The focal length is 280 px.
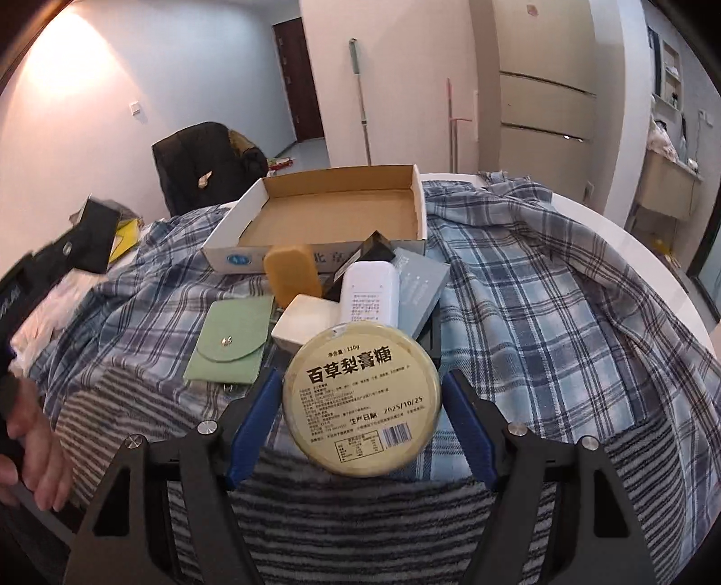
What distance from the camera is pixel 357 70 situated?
3.802 ft

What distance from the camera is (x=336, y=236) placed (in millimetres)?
319

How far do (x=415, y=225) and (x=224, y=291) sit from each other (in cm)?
22.9

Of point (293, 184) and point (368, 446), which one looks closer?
point (368, 446)

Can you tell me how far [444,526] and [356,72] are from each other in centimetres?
175.9

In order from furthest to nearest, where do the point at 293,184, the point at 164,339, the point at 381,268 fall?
the point at 293,184, the point at 164,339, the point at 381,268

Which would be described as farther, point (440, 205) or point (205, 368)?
point (440, 205)

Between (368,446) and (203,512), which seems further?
(368,446)

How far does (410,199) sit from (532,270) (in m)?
0.189

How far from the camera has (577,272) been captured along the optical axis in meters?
0.227

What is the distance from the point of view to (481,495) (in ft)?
0.343

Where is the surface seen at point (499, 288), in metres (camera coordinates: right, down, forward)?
(0.130, -0.011, 0.235)

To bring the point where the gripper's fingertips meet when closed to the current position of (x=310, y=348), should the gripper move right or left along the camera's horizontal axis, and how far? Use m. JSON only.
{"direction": "left", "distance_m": 0.020}

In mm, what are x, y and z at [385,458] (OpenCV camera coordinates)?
(9, 56, 87)

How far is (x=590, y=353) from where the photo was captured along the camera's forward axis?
0.168 m

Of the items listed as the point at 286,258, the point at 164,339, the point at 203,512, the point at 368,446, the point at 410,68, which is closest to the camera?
the point at 203,512

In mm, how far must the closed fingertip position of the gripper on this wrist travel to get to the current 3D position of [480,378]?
98

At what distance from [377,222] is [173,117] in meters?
2.367

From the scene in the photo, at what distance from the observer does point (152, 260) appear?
0.333m

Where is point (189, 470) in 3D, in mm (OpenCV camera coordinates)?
(-45, 45, 52)

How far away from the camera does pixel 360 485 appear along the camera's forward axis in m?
0.123

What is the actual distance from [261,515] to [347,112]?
5.778ft

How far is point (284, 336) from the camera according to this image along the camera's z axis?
20.1 cm

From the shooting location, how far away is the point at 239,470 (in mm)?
64

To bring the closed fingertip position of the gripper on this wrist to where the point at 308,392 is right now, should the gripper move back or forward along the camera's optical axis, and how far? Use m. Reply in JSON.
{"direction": "back", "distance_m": 0.031}

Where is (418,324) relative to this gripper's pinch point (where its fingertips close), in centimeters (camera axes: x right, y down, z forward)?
(3.8, -2.1, 5.2)

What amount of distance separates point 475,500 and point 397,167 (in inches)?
15.01
